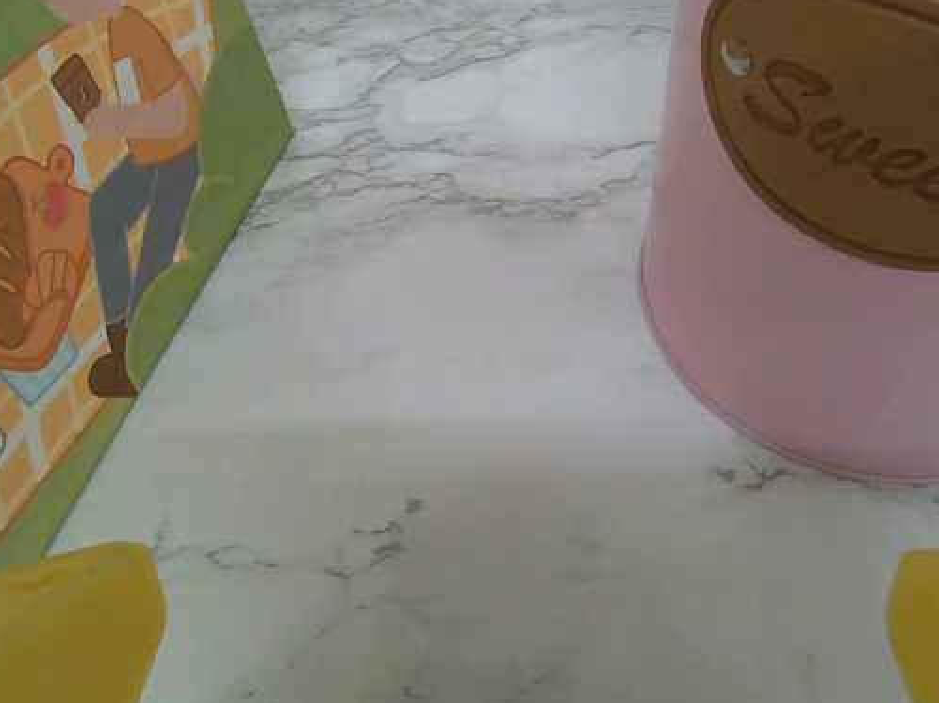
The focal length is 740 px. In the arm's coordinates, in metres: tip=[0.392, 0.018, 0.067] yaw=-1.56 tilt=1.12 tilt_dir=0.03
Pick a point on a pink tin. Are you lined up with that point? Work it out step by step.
Pink tin: at (860, 330)
Where the gripper would land if lowered straight down: (539, 683)
Gap right in the image ≈ 0.054 m
Gap up in the image ≈ 0.040 m
Image right, in the arm's axes = (cos(yaw), sin(yaw)) = (cos(-1.56), sin(-1.56)) = (0.011, -1.000)
Image up, in the arm's axes = (-sin(yaw), cos(yaw)) = (1.000, 0.011)
Move = gap right × image right + gap up × image up = 0.054 × (0.011, -1.000) + 0.040 × (1.000, 0.011) = (0.041, -0.054) m
New position = tip + move = (0.392, 0.018) + (0.041, -0.054) = (0.433, -0.036) m
Distance to move = √(0.041² + (-0.054)²) = 0.068 m
Lined up (within 0.02 m)? 0.068 ≥ 0.02, so no
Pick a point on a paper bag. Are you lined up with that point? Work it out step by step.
Paper bag: at (87, 198)
Where the gripper would land if lowered straight down: (539, 683)
Gap right in the image ≈ -0.091 m
Gap up in the image ≈ 0.081 m
Image right, in the arm's axes = (cos(yaw), sin(yaw)) = (cos(-1.56), sin(-1.56)) = (0.011, -1.000)
Image up, in the arm's axes = (-sin(yaw), cos(yaw)) = (1.000, 0.011)
Move = gap right × image right + gap up × image up = -0.091 × (0.011, -1.000) + 0.081 × (1.000, 0.011) = (0.080, 0.092) m
New position = tip + move = (0.392, 0.018) + (0.080, 0.092) = (0.472, 0.110) m
Distance to move = √(0.080² + 0.092²) = 0.122 m
Lined up (within 0.02 m)? 0.122 ≥ 0.02, so no
